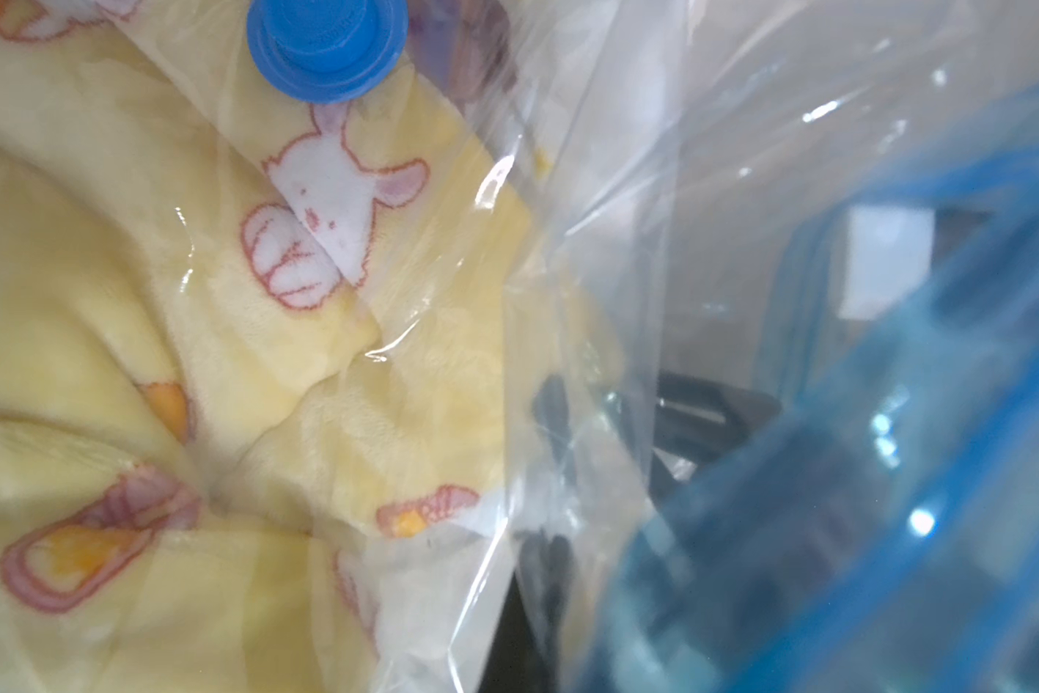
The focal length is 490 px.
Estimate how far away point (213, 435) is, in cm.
17.8
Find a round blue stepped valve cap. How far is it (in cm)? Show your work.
Position in the image: (326, 26)
Edge pixels: (246, 25), (408, 25)
Apparent size = 408 - 246 = 162 px
Real size ≈ 4.8 cm
Distance = focal length × real size / apparent size = 490 × 4.8 / 162 = 14.5 cm
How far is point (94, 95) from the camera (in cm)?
16.0
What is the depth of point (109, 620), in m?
0.153
